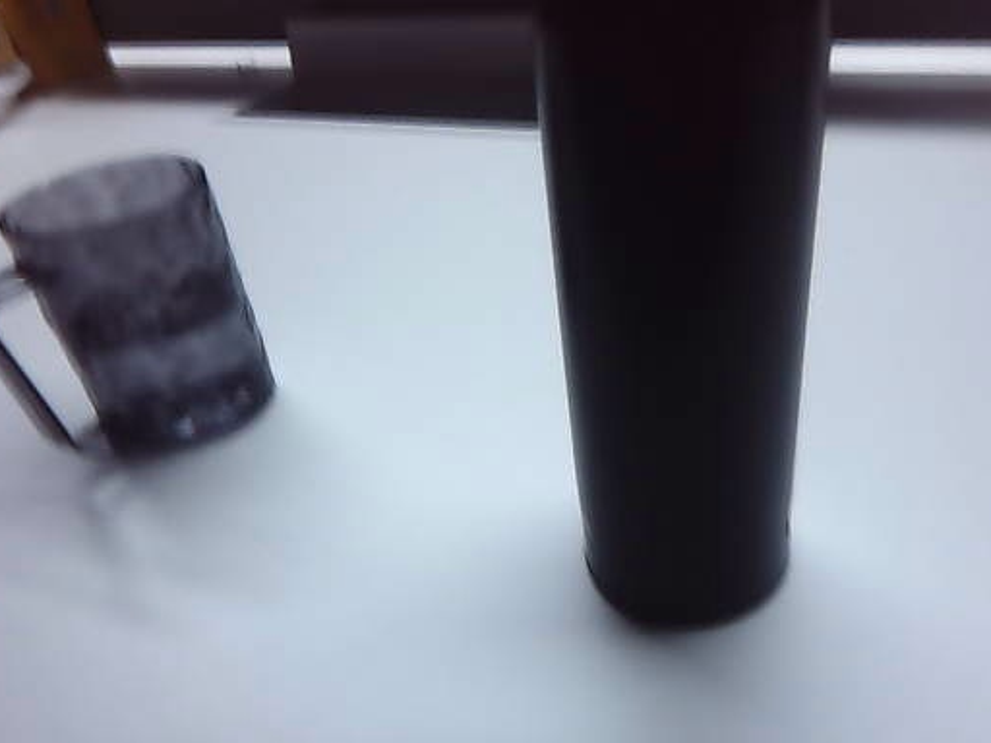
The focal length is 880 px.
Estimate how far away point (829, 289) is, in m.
0.432
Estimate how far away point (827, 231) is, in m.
0.485
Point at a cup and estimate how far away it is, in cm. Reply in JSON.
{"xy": [120, 252], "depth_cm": 31.5}
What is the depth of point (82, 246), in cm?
31.0
